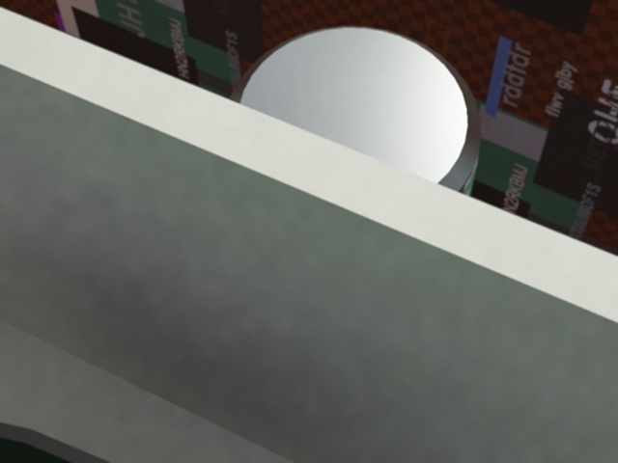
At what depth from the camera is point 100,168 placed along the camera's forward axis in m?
0.25

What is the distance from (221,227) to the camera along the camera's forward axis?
0.24 m

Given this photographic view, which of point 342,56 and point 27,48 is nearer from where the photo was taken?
point 27,48

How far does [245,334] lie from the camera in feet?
0.94

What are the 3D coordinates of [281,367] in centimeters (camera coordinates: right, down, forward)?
(-0.7, 3.6, 29.4)

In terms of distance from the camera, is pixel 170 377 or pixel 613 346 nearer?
pixel 613 346

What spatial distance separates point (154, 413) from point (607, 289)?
203 mm

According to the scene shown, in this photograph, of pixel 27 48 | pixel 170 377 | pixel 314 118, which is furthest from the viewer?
pixel 170 377

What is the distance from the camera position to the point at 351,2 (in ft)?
2.58

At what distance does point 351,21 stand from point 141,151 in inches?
23.28

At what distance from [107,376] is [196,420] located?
3.5 centimetres

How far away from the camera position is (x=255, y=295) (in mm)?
264

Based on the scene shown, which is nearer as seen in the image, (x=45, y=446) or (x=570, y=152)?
(x=45, y=446)

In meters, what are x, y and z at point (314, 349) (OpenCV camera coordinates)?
(0.001, 0.029, 0.273)

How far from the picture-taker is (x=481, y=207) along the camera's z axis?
0.21m

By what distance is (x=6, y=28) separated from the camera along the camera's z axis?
9.21 inches

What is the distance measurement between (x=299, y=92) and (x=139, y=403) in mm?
137

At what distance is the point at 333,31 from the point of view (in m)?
0.29

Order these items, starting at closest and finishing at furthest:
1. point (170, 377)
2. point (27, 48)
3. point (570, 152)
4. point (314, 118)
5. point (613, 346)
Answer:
point (613, 346)
point (27, 48)
point (314, 118)
point (170, 377)
point (570, 152)

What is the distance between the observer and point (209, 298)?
27.9 centimetres

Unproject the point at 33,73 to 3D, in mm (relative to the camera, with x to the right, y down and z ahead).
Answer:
(-57, -32, 228)

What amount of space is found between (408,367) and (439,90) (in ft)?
0.24

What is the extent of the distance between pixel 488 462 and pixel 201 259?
8.9 cm
